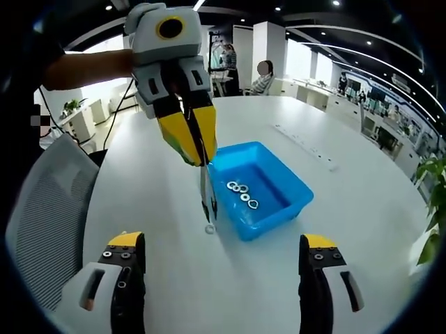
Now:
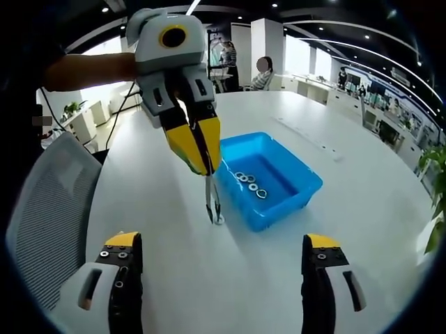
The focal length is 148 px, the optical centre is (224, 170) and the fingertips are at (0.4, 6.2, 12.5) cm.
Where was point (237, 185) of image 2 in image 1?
[229, 195]
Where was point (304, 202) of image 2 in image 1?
[294, 214]
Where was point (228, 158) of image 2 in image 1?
[222, 168]
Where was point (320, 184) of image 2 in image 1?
[311, 196]
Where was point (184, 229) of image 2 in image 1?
[176, 235]
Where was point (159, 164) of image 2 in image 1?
[154, 168]
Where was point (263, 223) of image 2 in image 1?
[253, 234]
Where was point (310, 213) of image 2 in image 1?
[300, 224]
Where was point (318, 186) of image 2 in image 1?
[309, 199]
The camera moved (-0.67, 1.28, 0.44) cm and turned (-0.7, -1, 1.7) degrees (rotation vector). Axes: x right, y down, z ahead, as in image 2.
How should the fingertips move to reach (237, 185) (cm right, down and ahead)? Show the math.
In image 1: (229, 195)
Lens distortion: small
With the camera's turn undone = (229, 195) rotated by (0.7, 1, -1.7) degrees = (232, 193)
Parallax in y = 193 - 185 = 8 px, too small to triangulate
Depth ≈ 19.2 cm
Right of the camera = (x - centre x) × depth / focal length = (237 - 224) × 19.2 / 148 = 1.7 cm
Down from the camera = (y - centre y) × depth / focal length = (185 - 170) × 19.2 / 148 = 1.9 cm
From the fingertips = (right, down, depth) - fingertips = (1.7, 1.9, 19.2) - (0.4, 6.2, 12.5) = (1.3, -4.3, 6.7) cm
Between the fingers? no
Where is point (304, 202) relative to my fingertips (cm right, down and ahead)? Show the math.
In image 1: (294, 214)
Lens distortion: too large to triangulate
Depth ≈ 19.6 cm
Right of the camera ≈ 12.1 cm
Down from the camera ≈ 5.0 cm
From the fingertips = (right, down, depth) - fingertips = (12.1, 5.0, 19.6) - (0.4, 6.2, 12.5) = (11.7, -1.2, 7.1) cm
Between the fingers? no
